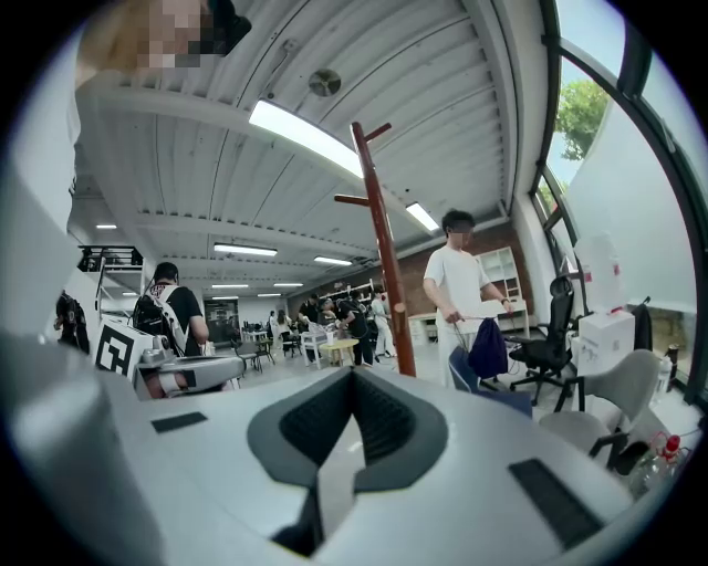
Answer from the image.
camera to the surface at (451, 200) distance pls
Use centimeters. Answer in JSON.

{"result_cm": 287.6}

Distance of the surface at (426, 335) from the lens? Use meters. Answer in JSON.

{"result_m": 4.406}

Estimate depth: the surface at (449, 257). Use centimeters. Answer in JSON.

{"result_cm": 114.2}

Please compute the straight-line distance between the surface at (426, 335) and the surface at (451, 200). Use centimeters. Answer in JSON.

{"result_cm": 350.7}

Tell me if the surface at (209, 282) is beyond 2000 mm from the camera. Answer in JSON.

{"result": true}

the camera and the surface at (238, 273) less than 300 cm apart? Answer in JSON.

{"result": false}

